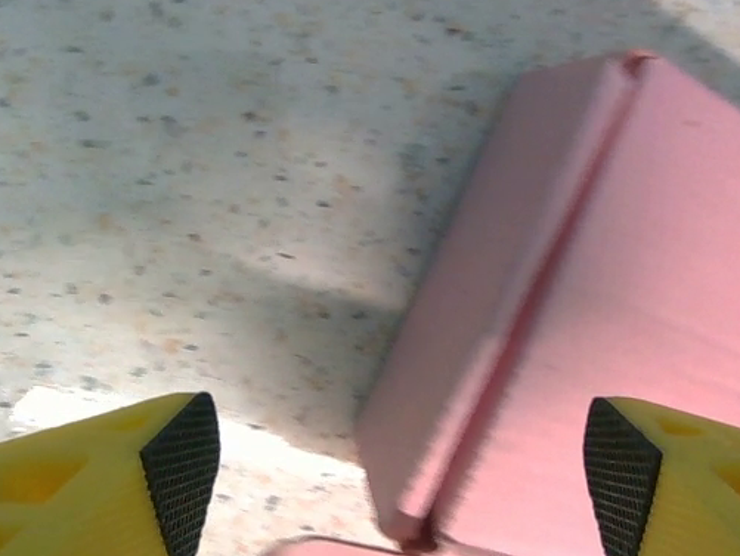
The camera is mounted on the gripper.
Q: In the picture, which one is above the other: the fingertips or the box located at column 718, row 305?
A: the box located at column 718, row 305
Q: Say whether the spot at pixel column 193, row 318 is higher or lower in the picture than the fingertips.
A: higher
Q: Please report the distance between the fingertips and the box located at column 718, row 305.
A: 7.6 cm
